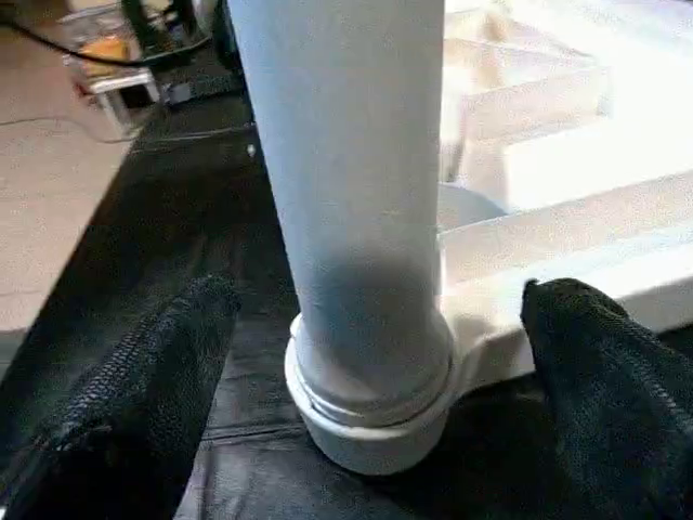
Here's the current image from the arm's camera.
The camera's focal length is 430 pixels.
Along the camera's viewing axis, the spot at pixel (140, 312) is 23.4 centimeters out.
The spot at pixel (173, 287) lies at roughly 24.7 centimeters from the camera.
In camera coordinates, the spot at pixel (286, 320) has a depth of 22.0 centimeters.
